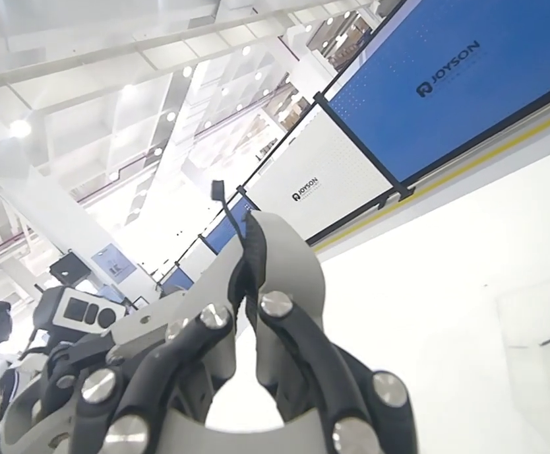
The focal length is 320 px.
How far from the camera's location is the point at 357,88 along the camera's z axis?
2.23m

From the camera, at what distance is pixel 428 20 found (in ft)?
6.18

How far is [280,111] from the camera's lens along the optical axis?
839.8 cm

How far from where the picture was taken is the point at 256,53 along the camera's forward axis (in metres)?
8.13

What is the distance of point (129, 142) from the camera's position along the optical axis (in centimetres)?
705.1

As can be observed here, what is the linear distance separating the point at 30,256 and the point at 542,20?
25.873 ft

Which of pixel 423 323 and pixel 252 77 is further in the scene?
pixel 252 77

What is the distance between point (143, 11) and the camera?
19.510 ft

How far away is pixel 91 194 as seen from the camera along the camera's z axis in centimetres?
673.2

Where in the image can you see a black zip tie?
(221,196)

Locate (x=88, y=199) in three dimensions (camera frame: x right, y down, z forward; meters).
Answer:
(-4.351, -0.632, 6.629)

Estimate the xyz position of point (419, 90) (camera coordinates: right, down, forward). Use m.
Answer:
(0.940, -0.890, 2.080)

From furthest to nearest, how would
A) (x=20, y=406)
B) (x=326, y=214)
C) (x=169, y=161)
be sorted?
1. (x=169, y=161)
2. (x=326, y=214)
3. (x=20, y=406)

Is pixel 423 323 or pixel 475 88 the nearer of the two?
pixel 423 323

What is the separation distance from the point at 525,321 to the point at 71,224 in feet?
19.24

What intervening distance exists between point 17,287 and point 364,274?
7.86 m

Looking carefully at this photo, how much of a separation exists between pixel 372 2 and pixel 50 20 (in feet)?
27.44

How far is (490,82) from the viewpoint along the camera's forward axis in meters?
1.91
